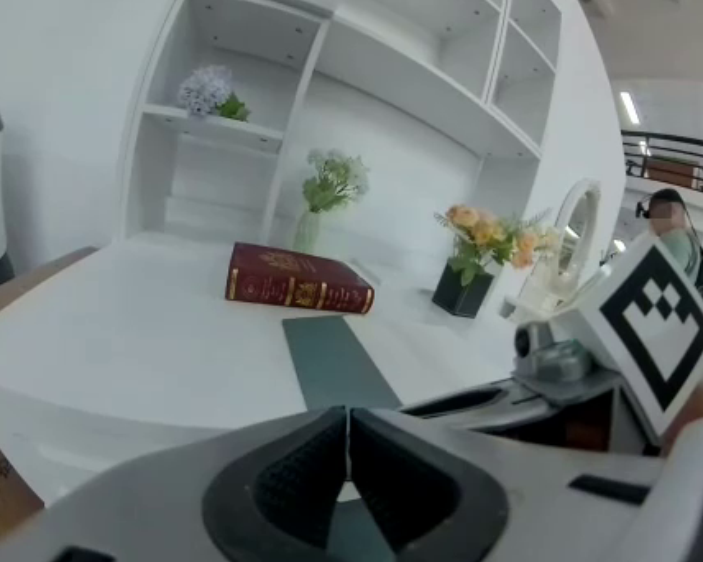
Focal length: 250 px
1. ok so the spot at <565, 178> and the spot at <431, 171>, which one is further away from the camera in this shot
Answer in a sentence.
Out of the spot at <565, 178> and the spot at <431, 171>, the one further from the camera is the spot at <565, 178>.
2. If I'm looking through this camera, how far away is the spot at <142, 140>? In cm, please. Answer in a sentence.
Measured from the camera, the spot at <142, 140> is 32.3 centimeters away.
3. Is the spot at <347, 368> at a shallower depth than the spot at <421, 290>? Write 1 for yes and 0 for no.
1
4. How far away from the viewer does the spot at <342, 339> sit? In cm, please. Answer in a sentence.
The estimated depth of the spot at <342, 339> from the camera is 31.0 centimeters.
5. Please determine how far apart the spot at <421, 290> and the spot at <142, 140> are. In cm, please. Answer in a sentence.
The spot at <421, 290> and the spot at <142, 140> are 72.7 centimeters apart.
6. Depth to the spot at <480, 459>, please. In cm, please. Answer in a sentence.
Seen from the camera, the spot at <480, 459> lies at a depth of 5.2 centimeters.
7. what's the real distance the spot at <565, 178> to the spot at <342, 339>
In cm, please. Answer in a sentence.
The spot at <565, 178> and the spot at <342, 339> sit about 156.1 centimeters from each other.
